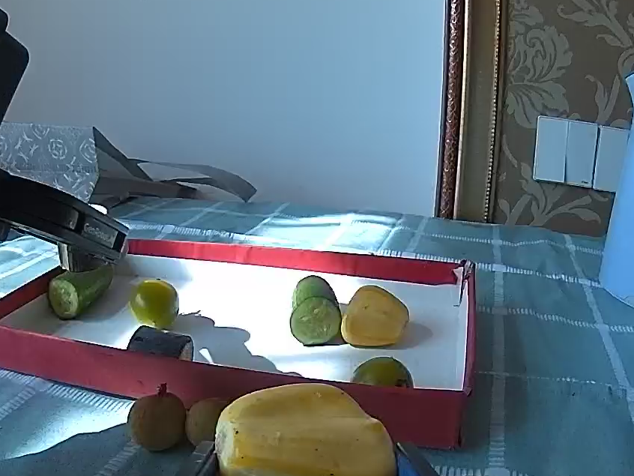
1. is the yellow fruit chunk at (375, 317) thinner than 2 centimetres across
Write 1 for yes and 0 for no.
0
